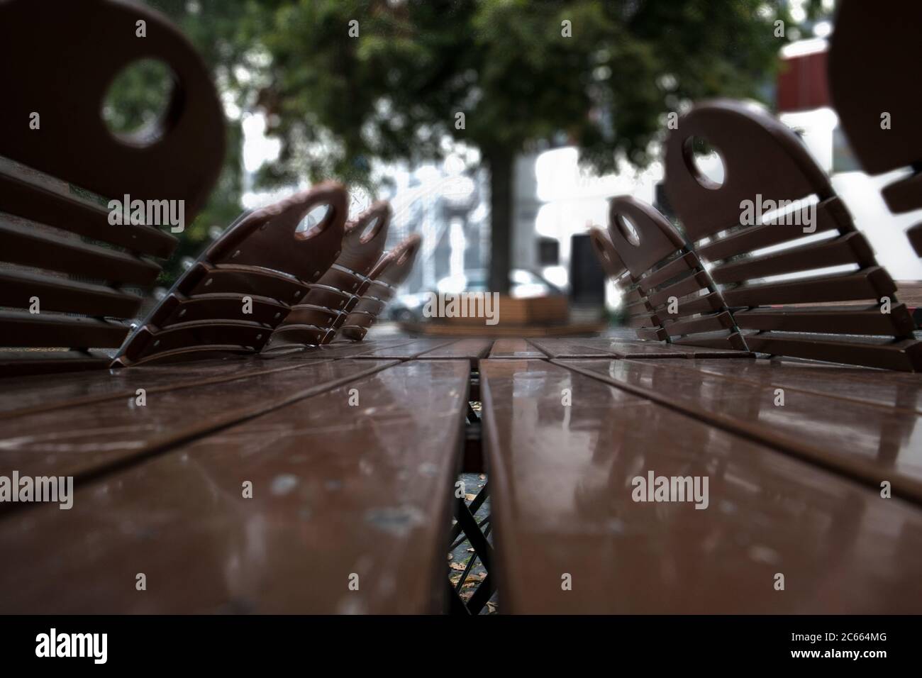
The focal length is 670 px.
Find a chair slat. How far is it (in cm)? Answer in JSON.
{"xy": [816, 289], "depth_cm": 127.6}
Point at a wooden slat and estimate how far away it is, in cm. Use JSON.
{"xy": [829, 320], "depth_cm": 127.6}
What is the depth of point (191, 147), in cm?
118.5
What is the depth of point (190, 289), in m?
1.293
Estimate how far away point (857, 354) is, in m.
1.243
